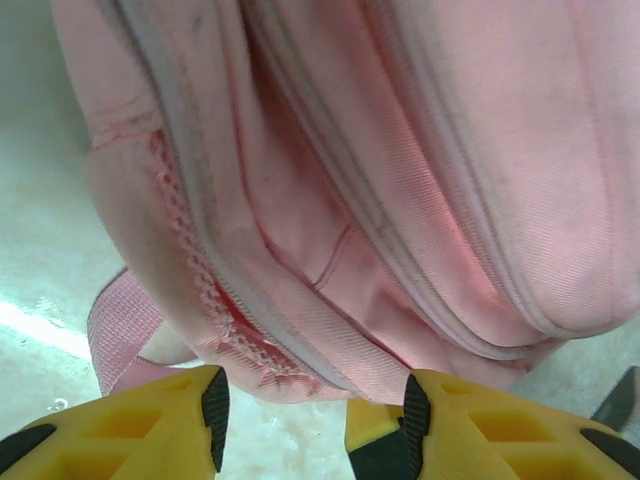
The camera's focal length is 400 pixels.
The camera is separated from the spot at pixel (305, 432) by 232 millimeters.
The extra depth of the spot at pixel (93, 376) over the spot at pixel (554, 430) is 94 millimeters.
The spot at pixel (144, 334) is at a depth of 158 millimeters.
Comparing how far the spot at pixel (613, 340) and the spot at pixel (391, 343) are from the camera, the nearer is the spot at pixel (391, 343).
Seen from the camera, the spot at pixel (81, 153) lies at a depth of 133 millimeters.
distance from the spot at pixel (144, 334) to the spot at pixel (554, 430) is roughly 143 millimeters
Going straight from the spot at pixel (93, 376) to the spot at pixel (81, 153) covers 89 millimeters.
